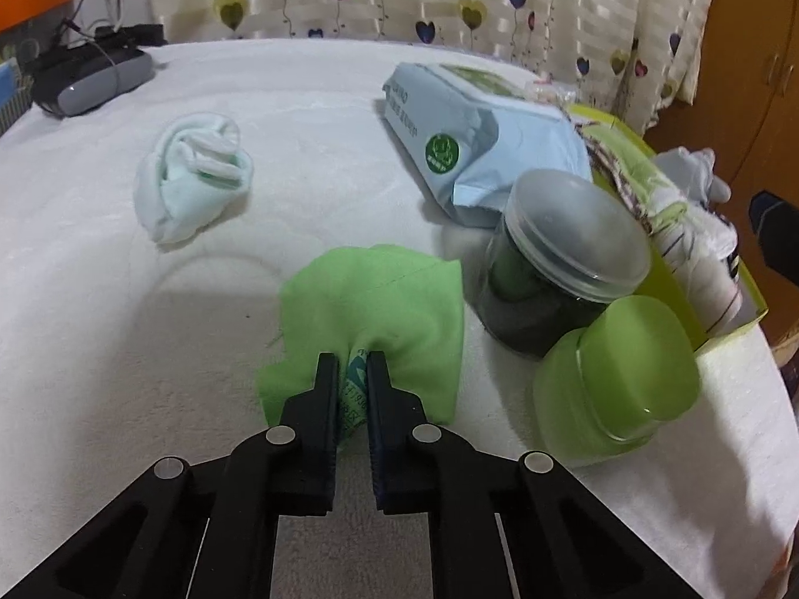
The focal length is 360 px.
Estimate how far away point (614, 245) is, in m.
0.119
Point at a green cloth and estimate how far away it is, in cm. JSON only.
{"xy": [355, 301], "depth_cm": 14.5}
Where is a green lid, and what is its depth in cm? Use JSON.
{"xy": [637, 357], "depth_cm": 8.2}
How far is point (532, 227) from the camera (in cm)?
11.7
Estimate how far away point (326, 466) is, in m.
0.071
